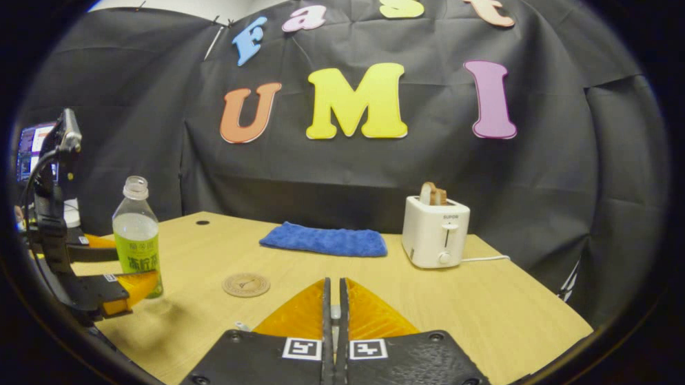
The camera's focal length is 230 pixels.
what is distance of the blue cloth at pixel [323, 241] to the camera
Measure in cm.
60.1
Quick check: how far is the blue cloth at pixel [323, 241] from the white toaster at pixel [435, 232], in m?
0.306
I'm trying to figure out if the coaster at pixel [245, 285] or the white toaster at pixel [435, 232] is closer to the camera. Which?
coaster
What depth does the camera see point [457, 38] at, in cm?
51.2
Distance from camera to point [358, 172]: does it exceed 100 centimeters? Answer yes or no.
No.
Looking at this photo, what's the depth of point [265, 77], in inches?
31.5
